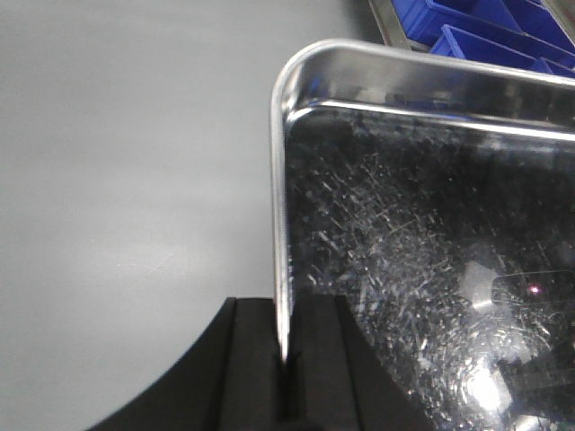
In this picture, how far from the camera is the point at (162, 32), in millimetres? 1773mm
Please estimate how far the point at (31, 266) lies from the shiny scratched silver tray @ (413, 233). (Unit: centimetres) 116.7cm
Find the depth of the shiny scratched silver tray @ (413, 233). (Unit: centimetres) 25.5cm
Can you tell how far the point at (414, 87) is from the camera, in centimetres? 23.0cm
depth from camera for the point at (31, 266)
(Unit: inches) 45.8in
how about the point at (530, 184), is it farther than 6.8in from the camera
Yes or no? Yes
